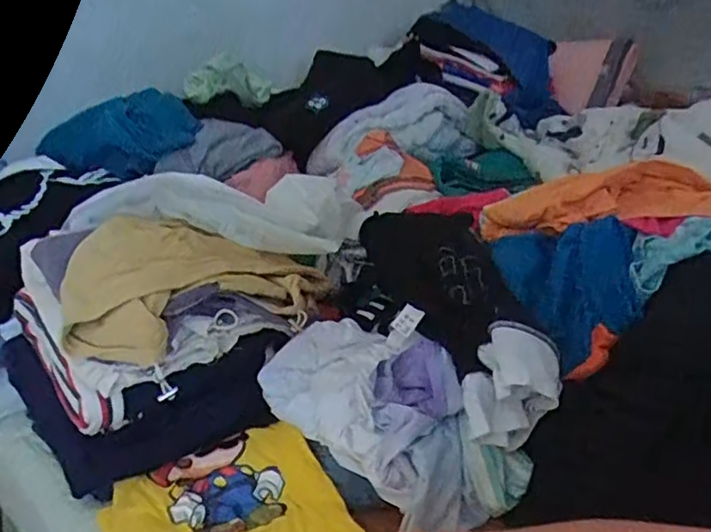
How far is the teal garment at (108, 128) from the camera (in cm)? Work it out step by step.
Opposite edges: (37, 154), (185, 105)
Physical span ≈ 29.8 cm
Apparent span = √((185 - 37)² + (154 - 105)²) = 156 px
Focal length ≈ 610 px
Depth = focal length · physical span / apparent span = 610 · 29.8 / 156 = 116.5 cm
